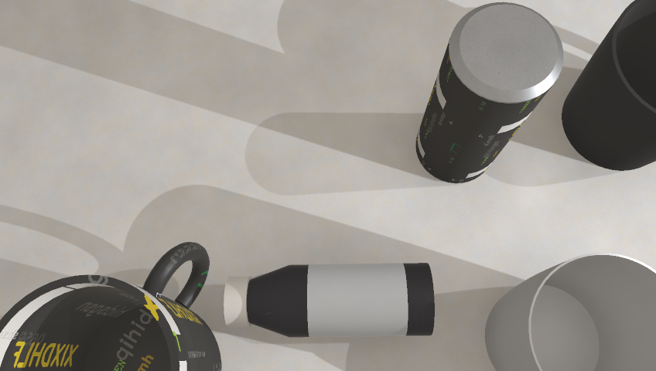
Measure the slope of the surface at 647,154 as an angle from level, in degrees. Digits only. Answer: 85
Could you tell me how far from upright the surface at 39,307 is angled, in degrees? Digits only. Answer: 0
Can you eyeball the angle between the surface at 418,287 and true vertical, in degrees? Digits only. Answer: 79
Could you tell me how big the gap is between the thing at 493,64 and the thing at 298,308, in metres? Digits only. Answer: 0.060
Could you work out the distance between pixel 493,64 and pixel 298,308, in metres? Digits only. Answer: 0.167
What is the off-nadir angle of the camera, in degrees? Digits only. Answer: 17
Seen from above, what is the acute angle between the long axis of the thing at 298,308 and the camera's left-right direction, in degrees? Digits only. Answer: 1
